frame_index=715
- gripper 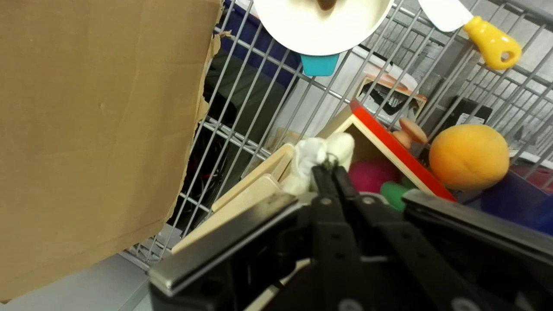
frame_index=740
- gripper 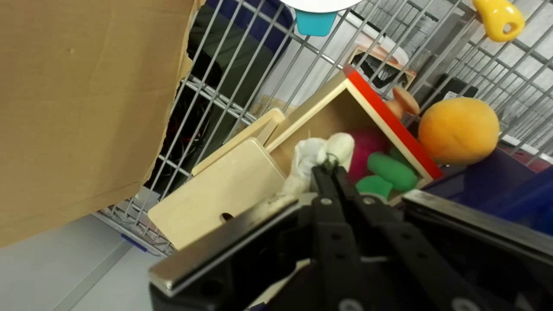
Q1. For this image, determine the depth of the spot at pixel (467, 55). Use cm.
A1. 82.3 cm

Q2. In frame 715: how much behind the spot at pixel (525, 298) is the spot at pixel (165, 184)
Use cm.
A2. 35.0 cm

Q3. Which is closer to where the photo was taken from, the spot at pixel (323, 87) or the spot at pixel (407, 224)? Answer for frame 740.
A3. The spot at pixel (407, 224)

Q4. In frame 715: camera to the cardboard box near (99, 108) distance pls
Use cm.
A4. 28.4 cm

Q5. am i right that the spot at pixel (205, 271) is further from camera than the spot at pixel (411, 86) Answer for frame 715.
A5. No

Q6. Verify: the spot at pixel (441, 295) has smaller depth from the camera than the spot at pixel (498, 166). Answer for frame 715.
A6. Yes

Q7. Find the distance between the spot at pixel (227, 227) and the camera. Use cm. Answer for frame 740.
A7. 10.9 cm

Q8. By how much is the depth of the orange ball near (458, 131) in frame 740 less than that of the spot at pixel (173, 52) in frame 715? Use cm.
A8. 4.8 cm

